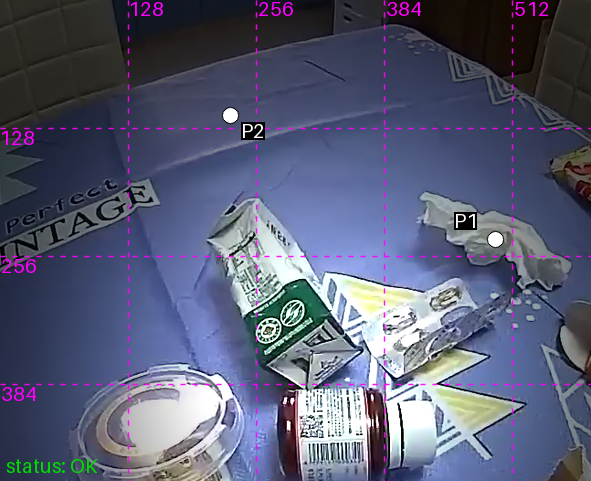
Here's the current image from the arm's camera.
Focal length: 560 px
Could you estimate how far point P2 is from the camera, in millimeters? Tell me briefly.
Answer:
In camera coordinates, point P2 has a depth of 526mm.
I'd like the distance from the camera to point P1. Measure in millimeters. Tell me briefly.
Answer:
From the lens, point P1 is about 327mm away.
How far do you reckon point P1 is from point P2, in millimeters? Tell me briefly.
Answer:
Point P2 lies at a distance from point P1 of about 296mm.
